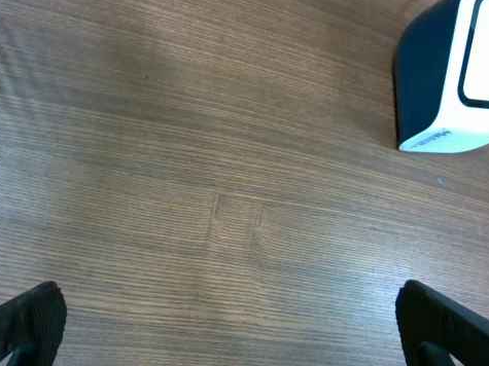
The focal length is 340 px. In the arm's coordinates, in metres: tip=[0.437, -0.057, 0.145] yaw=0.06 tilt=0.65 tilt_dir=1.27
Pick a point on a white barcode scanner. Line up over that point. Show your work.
White barcode scanner: pixel (470, 45)
Spot straight below the gripper: (174, 258)
Offset right in the image ≈ 0.203 m
Offset up in the image ≈ 0.157 m
Image right, in the arm's axes = (cos(yaw), sin(yaw)) = (cos(0.06), sin(0.06)) = (0.998, 0.060)
Image up, in the arm's axes = (-sin(yaw), cos(yaw)) = (-0.060, 0.998)
Move = offset right · image right + offset up · image up = 0.203 · (0.998, 0.060) + 0.157 · (-0.060, 0.998) = (0.193, 0.169) m
New position = tip + move = (0.437, -0.057) + (0.193, 0.169) = (0.630, 0.112) m
Length of the move = √(0.193² + 0.169²) = 0.257 m
Already lined up (within 0.02 m)? 0.257 ≥ 0.02, so no
